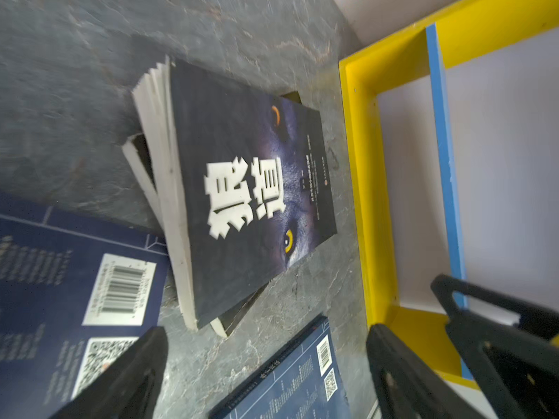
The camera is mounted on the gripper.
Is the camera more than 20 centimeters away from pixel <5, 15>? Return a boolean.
False

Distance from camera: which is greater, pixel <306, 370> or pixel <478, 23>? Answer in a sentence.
I'd go with pixel <478, 23>.

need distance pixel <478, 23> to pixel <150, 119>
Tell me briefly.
Roughly 48.6 centimeters in a straight line.

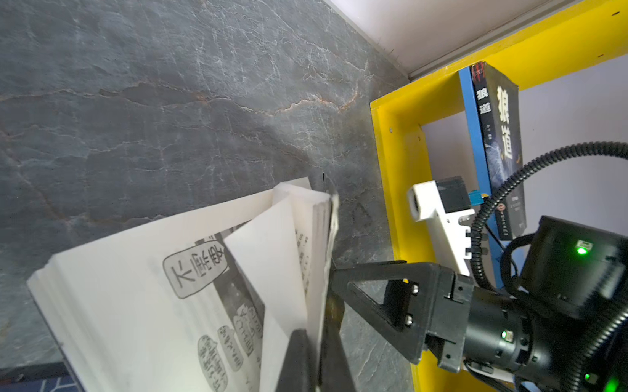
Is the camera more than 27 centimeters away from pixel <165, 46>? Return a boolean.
False

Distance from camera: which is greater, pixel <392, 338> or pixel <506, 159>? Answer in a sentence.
I'd go with pixel <506, 159>.

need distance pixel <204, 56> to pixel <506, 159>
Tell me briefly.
Roughly 37.2 centimeters in a straight line.

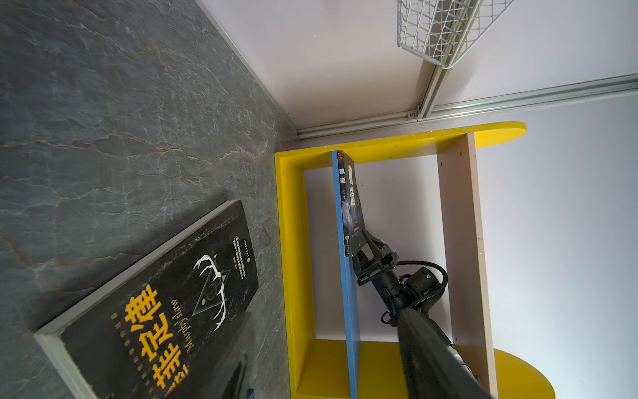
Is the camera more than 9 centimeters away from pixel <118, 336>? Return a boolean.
True

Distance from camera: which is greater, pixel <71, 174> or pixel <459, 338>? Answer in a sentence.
I'd go with pixel <459, 338>.

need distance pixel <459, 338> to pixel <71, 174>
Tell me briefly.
Roughly 73.8 centimeters in a straight line.

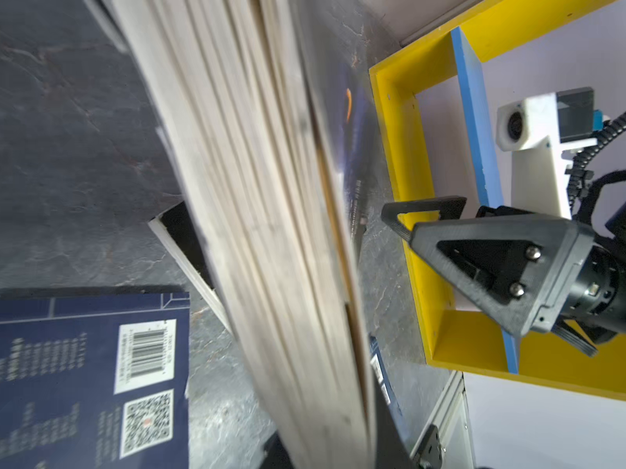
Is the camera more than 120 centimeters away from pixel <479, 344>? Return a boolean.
False

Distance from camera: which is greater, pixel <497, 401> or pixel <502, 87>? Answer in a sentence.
I'd go with pixel <497, 401>.

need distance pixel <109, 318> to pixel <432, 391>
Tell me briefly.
Roughly 53.5 centimeters in a straight line.

